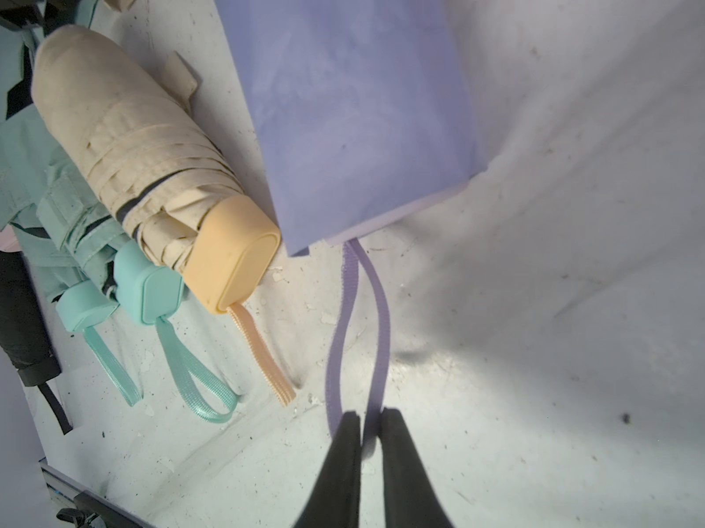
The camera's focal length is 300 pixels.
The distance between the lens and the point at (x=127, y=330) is 26.8 cm.
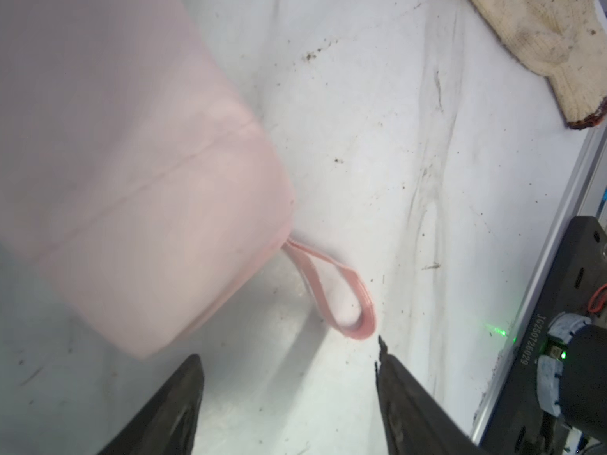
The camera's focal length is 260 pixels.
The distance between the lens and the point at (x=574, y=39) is 17.4 cm.
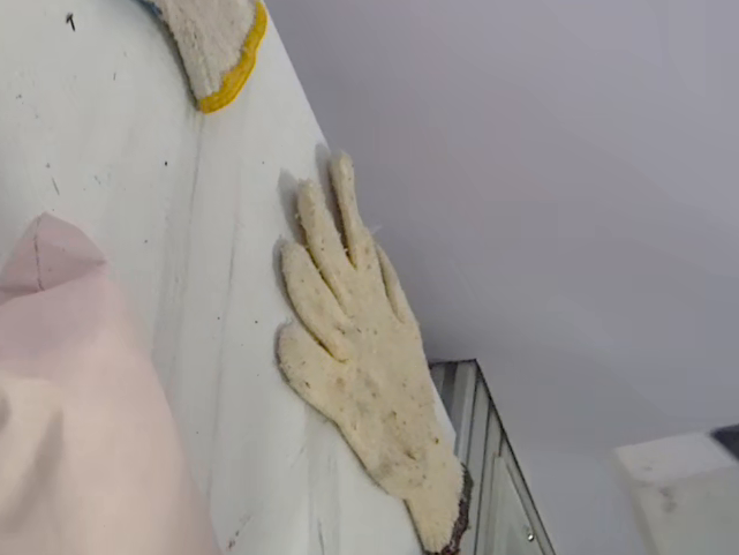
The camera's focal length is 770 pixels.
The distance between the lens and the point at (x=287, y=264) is 36.2 cm.
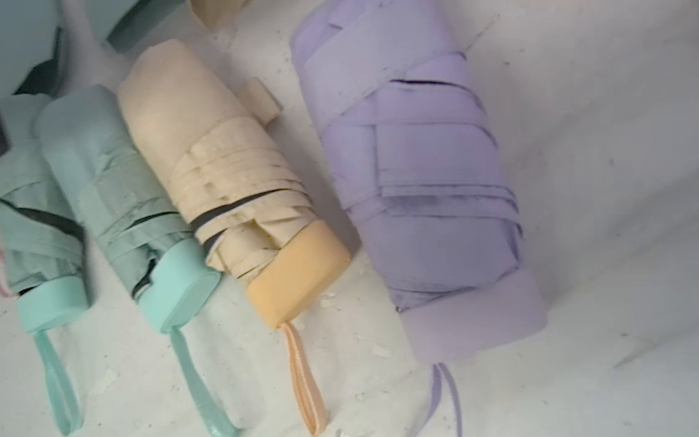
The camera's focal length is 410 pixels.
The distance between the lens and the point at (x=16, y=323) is 30.4 cm.
